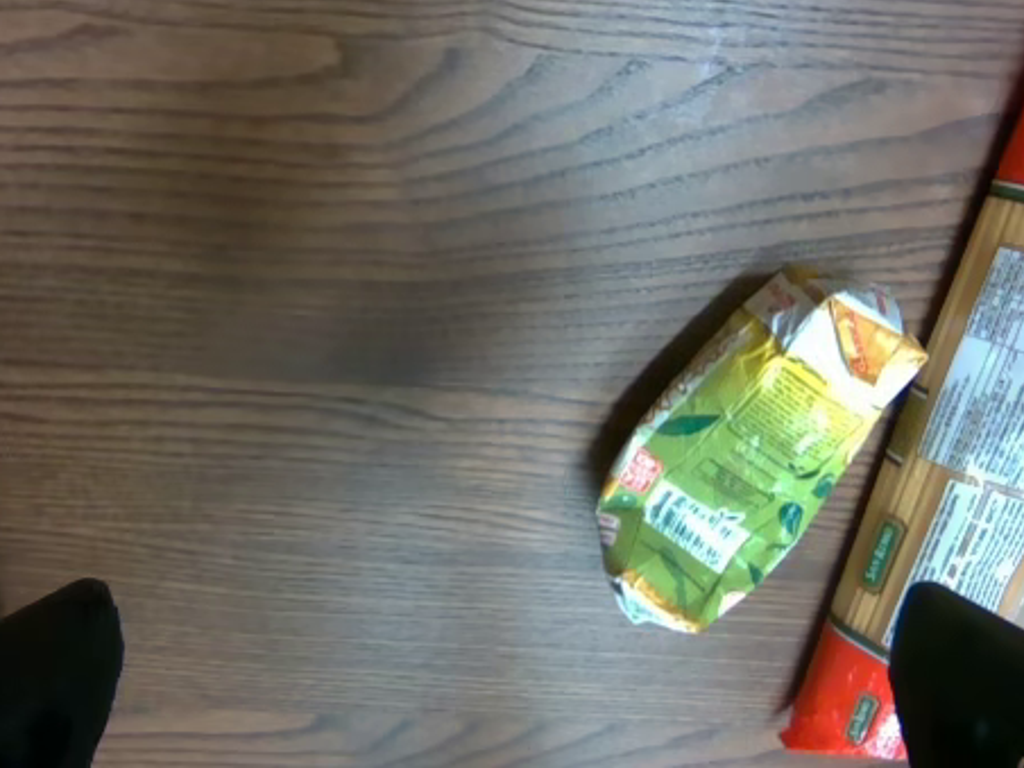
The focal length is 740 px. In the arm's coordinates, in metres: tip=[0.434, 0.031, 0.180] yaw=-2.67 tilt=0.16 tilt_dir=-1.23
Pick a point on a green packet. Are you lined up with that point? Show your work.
Green packet: at (757, 451)
Where the gripper would land: (483, 302)
Offset right in the picture ≈ 0.092 m
Offset up in the picture ≈ -0.040 m
Picture right, in the arm's axes = (cos(yaw), sin(yaw)) = (cos(-2.67), sin(-2.67)) = (-0.891, -0.454)
Picture up, in the arm's axes = (-sin(yaw), cos(yaw)) = (0.454, -0.891)
Move = offset right * picture right + offset up * picture up = 0.092 * (-0.891, -0.454) + (-0.040) * (0.454, -0.891) = (-0.100, -0.006) m
Goal = tip + move = (0.434, 0.031) + (-0.100, -0.006) = (0.334, 0.025) m
Distance to move = sqrt((-0.100)^2 + (-0.006)^2) = 0.100 m
Lined up (within 0.02 m)? 0.100 >= 0.02, so no
